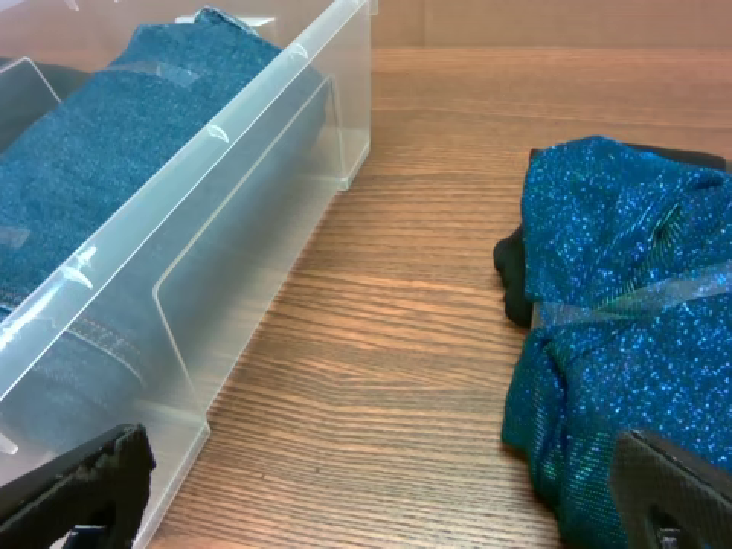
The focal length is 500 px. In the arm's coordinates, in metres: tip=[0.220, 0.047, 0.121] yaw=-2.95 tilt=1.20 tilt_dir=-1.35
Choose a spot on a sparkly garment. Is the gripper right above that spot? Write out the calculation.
Sparkly garment: pixel (636, 218)
Spot straight below the gripper: below the image
Offset right in the image ≈ 0.105 m
Offset up in the image ≈ 0.121 m
Image right, in the arm's axes = (cos(yaw), sin(yaw)) = (cos(-2.95), sin(-2.95)) = (-0.982, -0.190)
Image up, in the arm's axes = (-sin(yaw), cos(yaw)) = (0.190, -0.982)
Move = offset right × image right + offset up × image up = 0.105 × (-0.982, -0.190) + 0.121 × (0.190, -0.982) = (-0.080, -0.139) m
New position = tip + move = (0.220, 0.047) + (-0.080, -0.139) = (0.140, -0.092) m
Distance to move = √((-0.080)² + (-0.139)²) = 0.160 m
Lined up (within 0.02 m)? 0.160 ≥ 0.02, so no
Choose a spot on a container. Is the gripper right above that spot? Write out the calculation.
Container: pixel (182, 266)
Spot straight below the gripper: below the image
Offset right in the image ≈ -0.079 m
Offset up in the image ≈ 0.092 m
Image right, in the arm's axes = (cos(yaw), sin(yaw)) = (cos(-2.95), sin(-2.95)) = (-0.982, -0.190)
Image up, in the arm's axes = (-sin(yaw), cos(yaw)) = (0.190, -0.982)
Move = offset right × image right + offset up × image up = -0.079 × (-0.982, -0.190) + 0.092 × (0.190, -0.982) = (0.095, -0.075) m
New position = tip + move = (0.220, 0.047) + (0.095, -0.075) = (0.315, -0.028) m
Distance to move = √(0.095² + (-0.075)²) = 0.121 m
Lined up (within 0.02 m)? 0.121 ≥ 0.02, so no
